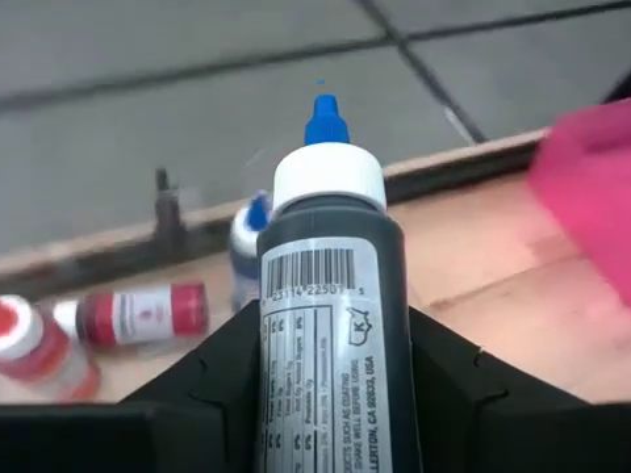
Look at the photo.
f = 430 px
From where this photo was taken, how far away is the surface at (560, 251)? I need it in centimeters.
39.6 centimeters

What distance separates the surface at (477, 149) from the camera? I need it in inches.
17.7 inches

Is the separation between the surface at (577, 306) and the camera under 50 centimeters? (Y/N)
Y

